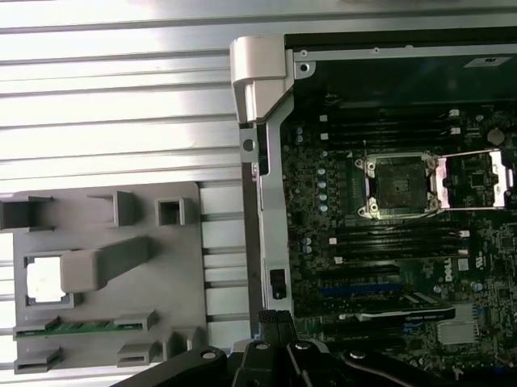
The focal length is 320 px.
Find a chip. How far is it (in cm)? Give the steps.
Pixel: (44, 280)
Edges: (44, 257), (46, 302)
Span in pixels = sqrt((46 - 44)^2 + (302 - 257)^2) = 45 px
Actual span: about 5.0 cm
Distance = focal length * actual span / span in pixels = 320 * 5.0 / 45 = 35.6 cm
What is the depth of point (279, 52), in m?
0.214
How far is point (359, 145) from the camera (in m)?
0.364
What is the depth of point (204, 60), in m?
0.387
